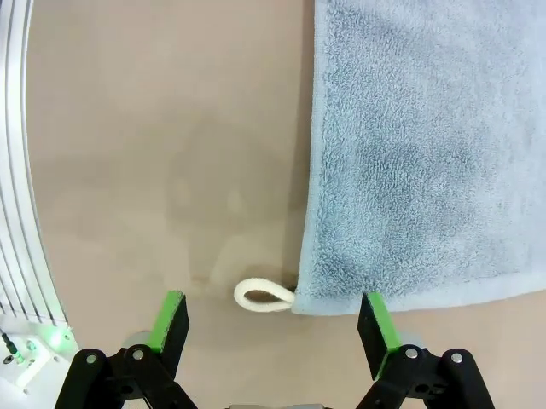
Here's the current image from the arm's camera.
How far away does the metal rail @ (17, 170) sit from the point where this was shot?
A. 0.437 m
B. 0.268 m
B.
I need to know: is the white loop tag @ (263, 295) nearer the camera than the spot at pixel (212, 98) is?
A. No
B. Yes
A.
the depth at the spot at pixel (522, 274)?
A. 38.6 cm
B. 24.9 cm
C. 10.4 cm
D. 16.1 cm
D.
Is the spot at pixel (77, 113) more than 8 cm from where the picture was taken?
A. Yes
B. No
A.
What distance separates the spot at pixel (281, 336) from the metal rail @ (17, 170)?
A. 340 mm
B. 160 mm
A.
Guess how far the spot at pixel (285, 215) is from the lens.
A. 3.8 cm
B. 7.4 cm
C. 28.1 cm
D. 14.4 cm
D.
